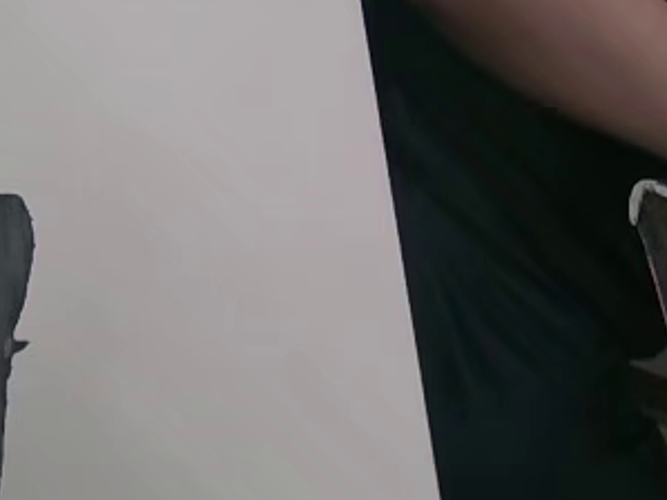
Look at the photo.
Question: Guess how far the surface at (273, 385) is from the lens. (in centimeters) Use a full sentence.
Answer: The distance between the lens and the surface at (273, 385) is 16.7 centimeters.

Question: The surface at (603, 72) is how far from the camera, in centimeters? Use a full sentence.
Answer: The estimated depth of the surface at (603, 72) from the camera is 51.5 centimeters.

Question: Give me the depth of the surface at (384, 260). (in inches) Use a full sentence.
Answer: The camera is separated from the surface at (384, 260) by 8.5 inches.

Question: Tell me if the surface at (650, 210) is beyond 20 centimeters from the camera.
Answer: nope

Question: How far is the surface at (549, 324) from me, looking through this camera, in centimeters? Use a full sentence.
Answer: The z-distance from the camera to the surface at (549, 324) is 57.7 centimeters.

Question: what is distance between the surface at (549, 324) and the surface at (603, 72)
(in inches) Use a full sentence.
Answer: A string stretched from the surface at (549, 324) to the surface at (603, 72) would measure 6.5 inches.

